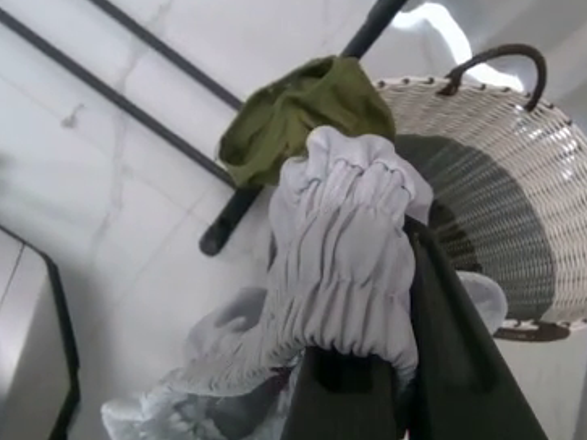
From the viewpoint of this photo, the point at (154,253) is 0.92 m away.
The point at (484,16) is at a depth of 1.25 m.
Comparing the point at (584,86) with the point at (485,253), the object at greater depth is the point at (584,86).
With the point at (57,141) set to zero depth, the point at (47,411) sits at -0.35 m.
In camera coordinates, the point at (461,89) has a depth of 0.64 m.
